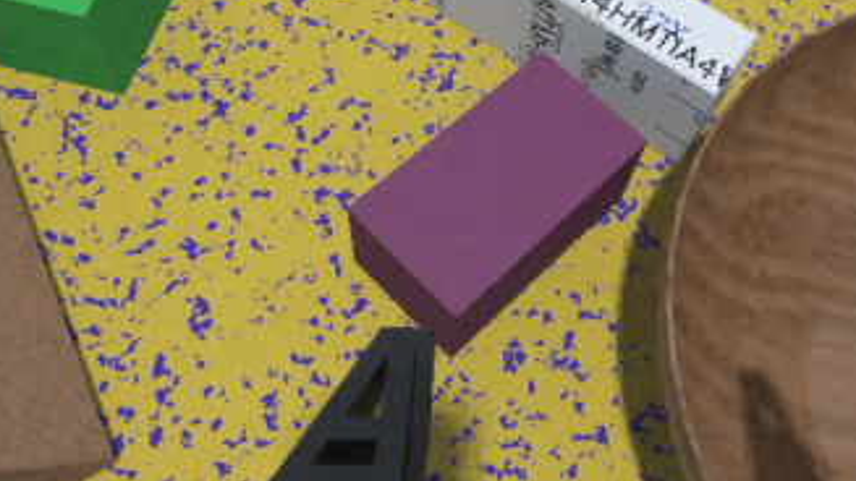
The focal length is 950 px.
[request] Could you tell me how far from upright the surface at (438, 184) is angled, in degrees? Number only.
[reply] 90
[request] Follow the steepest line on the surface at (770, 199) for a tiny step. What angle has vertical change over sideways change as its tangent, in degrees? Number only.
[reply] 36
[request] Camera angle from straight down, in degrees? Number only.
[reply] 23
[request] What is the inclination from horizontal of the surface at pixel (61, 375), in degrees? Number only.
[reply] 61
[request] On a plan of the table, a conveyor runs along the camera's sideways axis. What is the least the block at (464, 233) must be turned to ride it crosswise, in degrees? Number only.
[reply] 45
